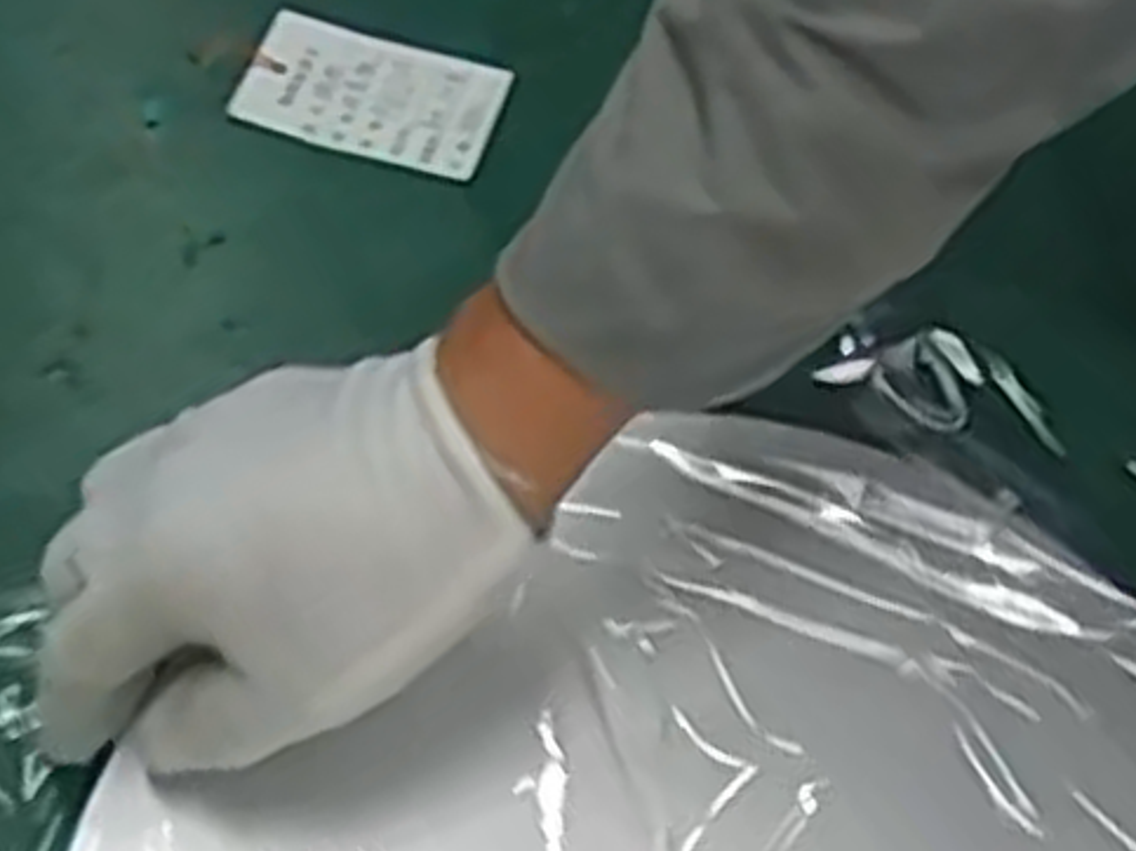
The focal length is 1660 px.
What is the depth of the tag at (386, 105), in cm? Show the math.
Edges: (249, 63), (492, 130)
Actual size: about 9.3 cm
Size in the image = sqrt((492 - 249)^2 + (130 - 63)^2) = 252 px
Distance = focal length * actual size / size in the image = 1660 * 9.3 / 252 = 61.3 cm
